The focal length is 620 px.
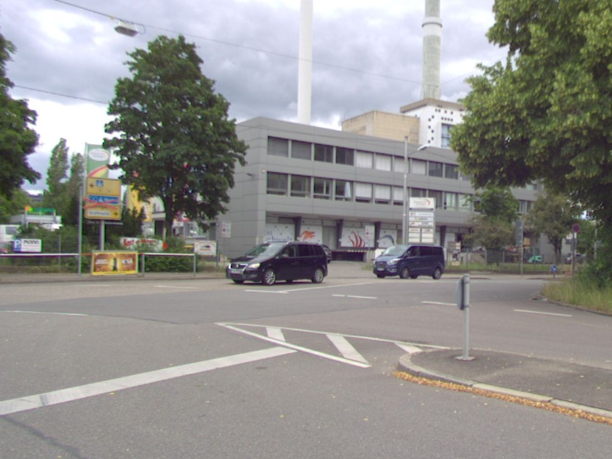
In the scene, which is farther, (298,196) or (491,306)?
(298,196)

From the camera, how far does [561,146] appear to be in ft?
61.0

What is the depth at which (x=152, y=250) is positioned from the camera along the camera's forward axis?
3068 cm

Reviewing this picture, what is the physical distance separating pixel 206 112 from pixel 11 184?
9.52 metres

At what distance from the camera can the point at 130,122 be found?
99.9 ft

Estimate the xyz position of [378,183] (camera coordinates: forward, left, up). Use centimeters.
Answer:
(6304, -751, 460)

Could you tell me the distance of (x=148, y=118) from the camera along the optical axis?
31.5 m

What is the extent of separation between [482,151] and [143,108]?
60.9ft

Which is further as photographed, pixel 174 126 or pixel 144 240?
pixel 174 126

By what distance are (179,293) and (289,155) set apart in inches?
1567

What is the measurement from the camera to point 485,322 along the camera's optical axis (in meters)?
12.6

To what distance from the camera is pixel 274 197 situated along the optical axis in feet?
187

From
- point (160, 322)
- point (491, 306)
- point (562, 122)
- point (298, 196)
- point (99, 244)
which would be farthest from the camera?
point (298, 196)

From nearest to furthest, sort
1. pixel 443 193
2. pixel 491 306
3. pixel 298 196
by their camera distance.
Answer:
pixel 491 306 < pixel 298 196 < pixel 443 193

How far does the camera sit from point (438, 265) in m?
35.7

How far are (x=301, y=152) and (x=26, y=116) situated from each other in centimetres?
3193

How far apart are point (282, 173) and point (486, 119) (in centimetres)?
3923

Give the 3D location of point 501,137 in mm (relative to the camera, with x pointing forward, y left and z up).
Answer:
(18454, -6032, 2796)

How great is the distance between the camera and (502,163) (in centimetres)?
2163

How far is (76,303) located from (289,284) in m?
10.2

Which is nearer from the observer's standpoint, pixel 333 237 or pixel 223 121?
pixel 223 121

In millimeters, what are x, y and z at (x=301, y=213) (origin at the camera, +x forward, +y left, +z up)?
(58375, 242, 1409)

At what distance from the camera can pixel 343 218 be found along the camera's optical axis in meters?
60.8
